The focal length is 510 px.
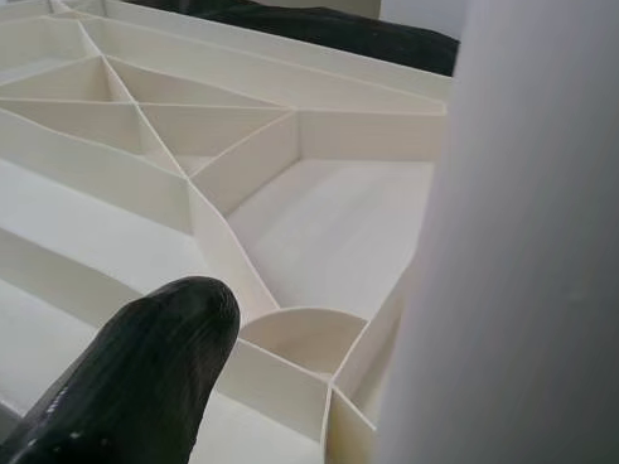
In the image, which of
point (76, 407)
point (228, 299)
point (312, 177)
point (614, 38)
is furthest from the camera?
point (312, 177)

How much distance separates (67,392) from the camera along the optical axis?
0.206ft

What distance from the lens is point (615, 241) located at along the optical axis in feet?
0.146

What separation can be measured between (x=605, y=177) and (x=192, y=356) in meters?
0.059

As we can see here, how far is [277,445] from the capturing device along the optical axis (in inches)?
4.98

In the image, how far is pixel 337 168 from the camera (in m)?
0.288

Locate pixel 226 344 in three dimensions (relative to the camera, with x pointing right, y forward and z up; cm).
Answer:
(-1.4, 8.9, -2.0)

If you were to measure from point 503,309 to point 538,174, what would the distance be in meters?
0.015

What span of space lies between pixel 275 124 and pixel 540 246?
23.4 cm

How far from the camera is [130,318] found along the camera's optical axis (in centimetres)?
7.5

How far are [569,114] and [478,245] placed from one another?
1.5 centimetres

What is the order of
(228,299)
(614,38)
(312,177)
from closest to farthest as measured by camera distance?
1. (614,38)
2. (228,299)
3. (312,177)

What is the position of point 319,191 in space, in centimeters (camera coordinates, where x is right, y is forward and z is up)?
(0.6, 26.6, 2.1)

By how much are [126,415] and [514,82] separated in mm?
55

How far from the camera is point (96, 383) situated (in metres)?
0.063

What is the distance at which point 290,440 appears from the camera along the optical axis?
0.128 m

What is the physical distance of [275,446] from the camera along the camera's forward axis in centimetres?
12.6

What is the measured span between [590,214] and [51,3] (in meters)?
0.486

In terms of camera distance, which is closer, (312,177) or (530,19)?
(530,19)

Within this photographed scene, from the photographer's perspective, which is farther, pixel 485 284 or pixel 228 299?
pixel 228 299

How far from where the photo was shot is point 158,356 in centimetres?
6.9

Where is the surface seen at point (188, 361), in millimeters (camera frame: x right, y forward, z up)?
(-17, 75, -19)
